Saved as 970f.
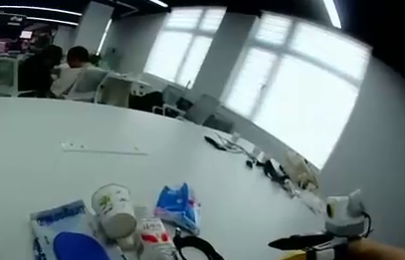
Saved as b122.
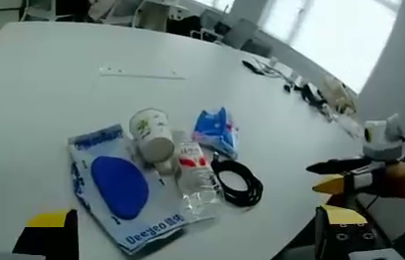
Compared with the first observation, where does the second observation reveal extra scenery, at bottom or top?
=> Bottom
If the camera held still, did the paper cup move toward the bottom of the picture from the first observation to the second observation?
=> No
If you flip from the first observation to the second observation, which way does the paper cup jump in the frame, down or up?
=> Up
